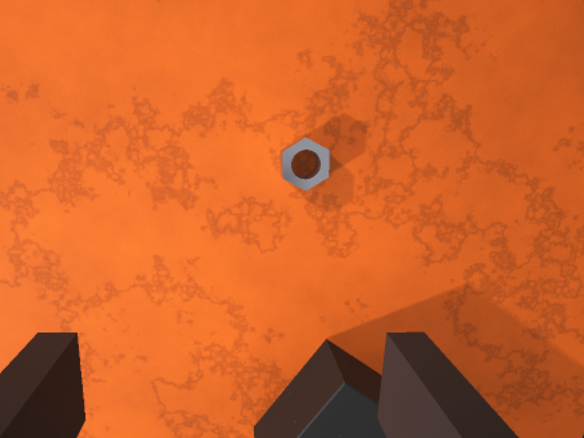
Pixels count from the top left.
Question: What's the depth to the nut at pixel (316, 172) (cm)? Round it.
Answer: roughly 23 centimeters

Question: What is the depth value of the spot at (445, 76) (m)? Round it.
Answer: roughly 0.24 meters

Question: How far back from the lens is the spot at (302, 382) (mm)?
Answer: roughly 259 millimeters

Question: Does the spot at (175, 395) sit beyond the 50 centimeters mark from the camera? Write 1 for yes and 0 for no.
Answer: 0

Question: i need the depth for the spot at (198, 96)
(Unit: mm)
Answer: roughly 226 millimeters

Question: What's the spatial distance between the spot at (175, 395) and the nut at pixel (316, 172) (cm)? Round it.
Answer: roughly 17 centimeters

